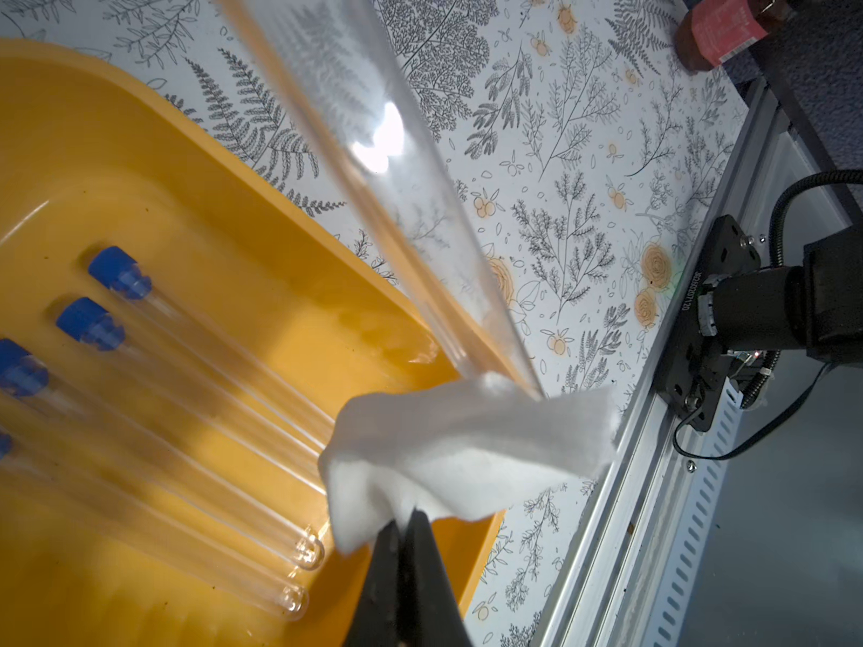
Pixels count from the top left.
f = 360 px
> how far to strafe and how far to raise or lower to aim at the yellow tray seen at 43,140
left: 13.2 centimetres and up: 8.3 centimetres
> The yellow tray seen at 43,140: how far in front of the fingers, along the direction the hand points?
around 8.6 centimetres
